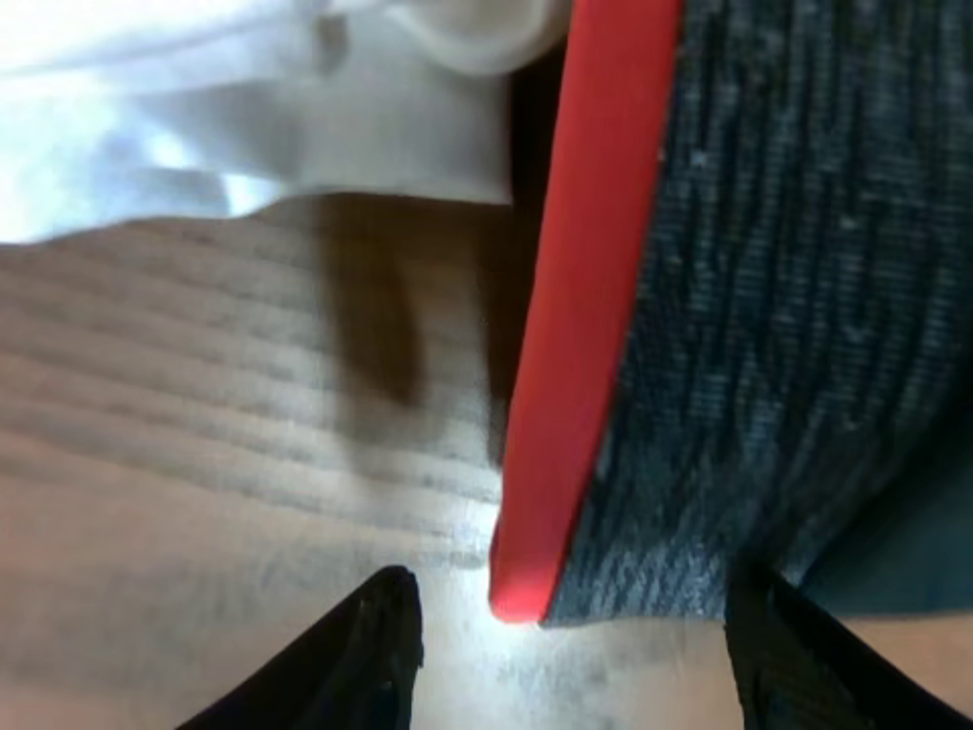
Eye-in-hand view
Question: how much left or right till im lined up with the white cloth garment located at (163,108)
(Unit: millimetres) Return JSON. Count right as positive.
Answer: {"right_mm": -45}

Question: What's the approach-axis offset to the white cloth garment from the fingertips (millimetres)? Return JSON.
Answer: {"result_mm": 6}

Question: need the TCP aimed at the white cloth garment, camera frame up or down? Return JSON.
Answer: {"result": "up"}

